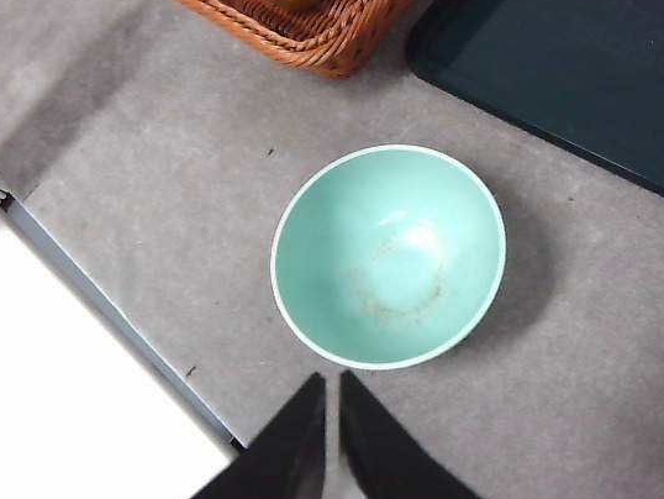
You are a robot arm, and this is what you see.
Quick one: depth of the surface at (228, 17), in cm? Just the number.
36.2
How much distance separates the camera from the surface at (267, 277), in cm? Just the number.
35.6
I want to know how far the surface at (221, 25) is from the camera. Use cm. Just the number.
36.8
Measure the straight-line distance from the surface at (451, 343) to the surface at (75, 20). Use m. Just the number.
0.461
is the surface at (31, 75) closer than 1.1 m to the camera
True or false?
True
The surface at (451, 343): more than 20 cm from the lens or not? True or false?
True
